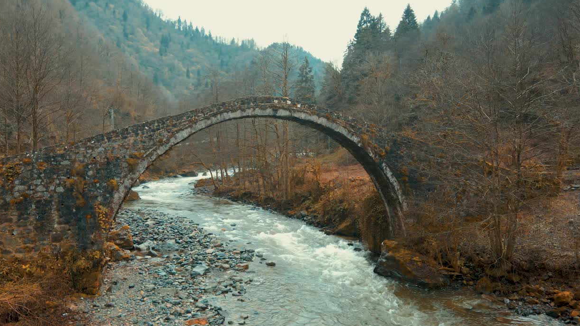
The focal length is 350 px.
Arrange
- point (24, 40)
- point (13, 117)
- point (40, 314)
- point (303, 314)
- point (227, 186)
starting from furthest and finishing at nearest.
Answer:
point (227, 186), point (13, 117), point (24, 40), point (303, 314), point (40, 314)

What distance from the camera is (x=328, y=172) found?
25.3m

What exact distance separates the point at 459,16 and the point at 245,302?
187 ft

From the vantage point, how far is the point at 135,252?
39.2 feet

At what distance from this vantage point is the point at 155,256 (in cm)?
1184

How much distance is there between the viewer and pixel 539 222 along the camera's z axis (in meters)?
9.77

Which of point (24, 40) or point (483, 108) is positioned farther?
point (24, 40)

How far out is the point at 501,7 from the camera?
119 ft

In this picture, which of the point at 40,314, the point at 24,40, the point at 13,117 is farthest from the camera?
the point at 13,117

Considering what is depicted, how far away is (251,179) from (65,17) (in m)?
54.3

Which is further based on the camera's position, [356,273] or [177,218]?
[177,218]

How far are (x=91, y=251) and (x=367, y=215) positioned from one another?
9405 millimetres

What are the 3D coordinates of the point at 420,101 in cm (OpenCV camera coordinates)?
(706, -336, 1881)

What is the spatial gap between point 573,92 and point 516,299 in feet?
26.8

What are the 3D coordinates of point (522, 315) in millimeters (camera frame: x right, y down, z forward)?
(5372, 3543, 8000)

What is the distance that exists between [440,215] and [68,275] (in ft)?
33.3

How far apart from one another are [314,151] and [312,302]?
1485cm

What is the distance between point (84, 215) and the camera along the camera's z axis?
876 centimetres

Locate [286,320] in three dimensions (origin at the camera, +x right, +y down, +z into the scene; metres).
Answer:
(-0.09, 3.70, 8.10)

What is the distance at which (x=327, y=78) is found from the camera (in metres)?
43.0

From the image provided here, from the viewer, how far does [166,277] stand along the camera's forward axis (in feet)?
32.4

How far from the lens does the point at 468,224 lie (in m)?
10.3

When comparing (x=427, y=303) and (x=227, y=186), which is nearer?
(x=427, y=303)
